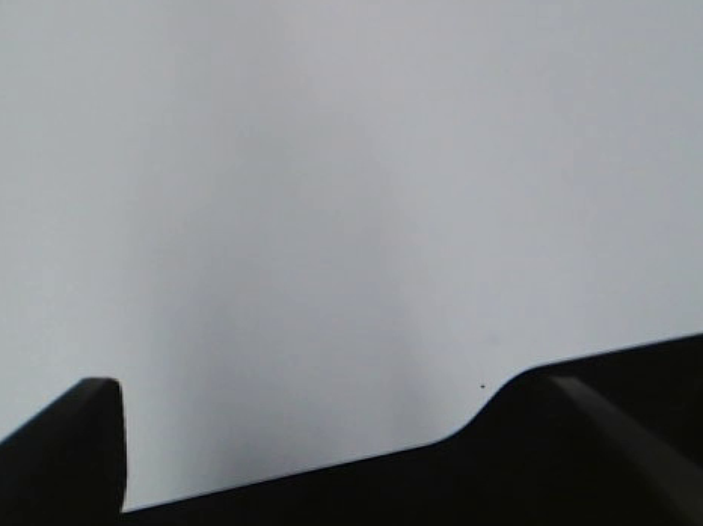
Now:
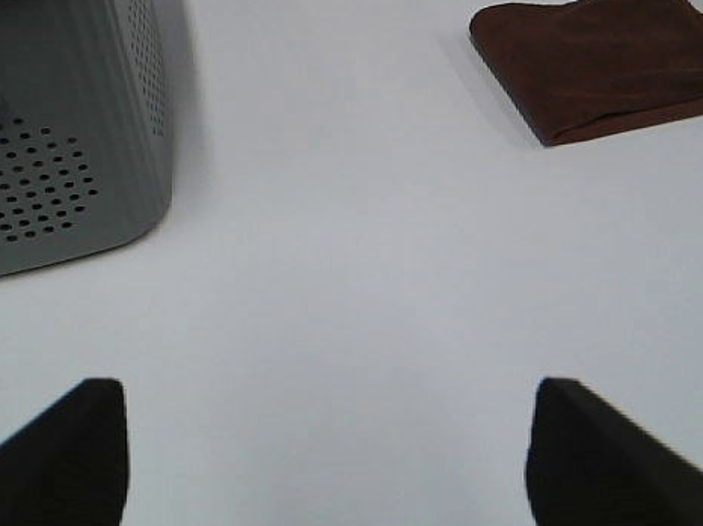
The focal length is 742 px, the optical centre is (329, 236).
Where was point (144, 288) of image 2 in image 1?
[55, 31]
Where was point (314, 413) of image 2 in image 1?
[253, 203]
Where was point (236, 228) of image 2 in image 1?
out of view
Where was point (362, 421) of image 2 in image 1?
[304, 215]
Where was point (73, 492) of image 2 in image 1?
on the gripper
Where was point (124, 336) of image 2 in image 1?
[33, 91]
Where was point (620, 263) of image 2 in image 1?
[599, 60]
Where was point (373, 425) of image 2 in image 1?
[315, 221]
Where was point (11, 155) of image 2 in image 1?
out of view
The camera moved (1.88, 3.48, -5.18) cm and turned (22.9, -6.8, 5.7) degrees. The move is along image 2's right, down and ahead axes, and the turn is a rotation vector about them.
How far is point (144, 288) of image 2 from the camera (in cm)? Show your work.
In image 1: (55, 31)
Lens distortion: small
With the camera's turn undone = (55, 31) rotated by (-22.9, 6.8, -5.7) degrees = (153, 357)
Shift in y = 357 - 288 = 69 px
Pixels from centre = 357 - 236 = 121 px
Depth = (focal length * move down - pixels from centre * move ahead) / shift = (742 * 3.48 - 121 * (-5.18)) / 69 = (2582.16 - (-626.78)) / 69 = 3208.94 / 69 = 46.5 cm
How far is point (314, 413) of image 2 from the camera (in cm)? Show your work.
In image 1: (253, 203)
Lens distortion: small
With the camera's turn undone = (253, 203) rotated by (-22.9, 6.8, -5.7) degrees = (353, 514)
Shift in y = 514 - 413 = 101 px
Pixels from centre = 514 - 236 = 278 px
Depth = (focal length * move down - pixels from centre * move ahead) / shift = (742 * 3.48 - 278 * (-5.18)) / 101 = (2582.16 - (-1440.04)) / 101 = 4022.2 / 101 = 39.8 cm
